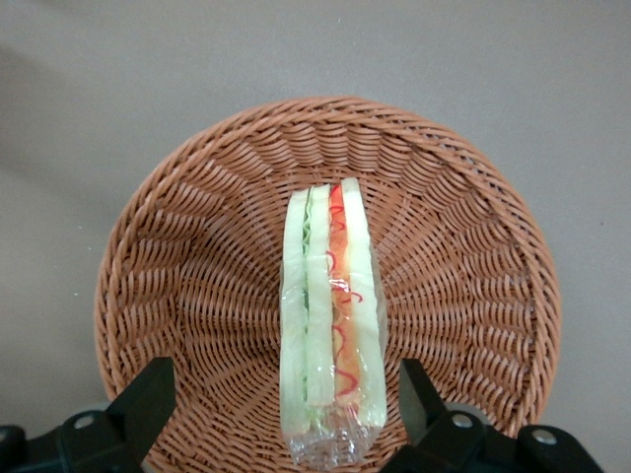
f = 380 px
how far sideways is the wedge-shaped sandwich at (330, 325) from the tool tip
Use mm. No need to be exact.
Estimate: 18 mm to the right.
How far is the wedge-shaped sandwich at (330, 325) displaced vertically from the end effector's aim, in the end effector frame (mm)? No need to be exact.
12 mm up.
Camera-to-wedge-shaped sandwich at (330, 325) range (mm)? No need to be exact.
Around 175 mm.
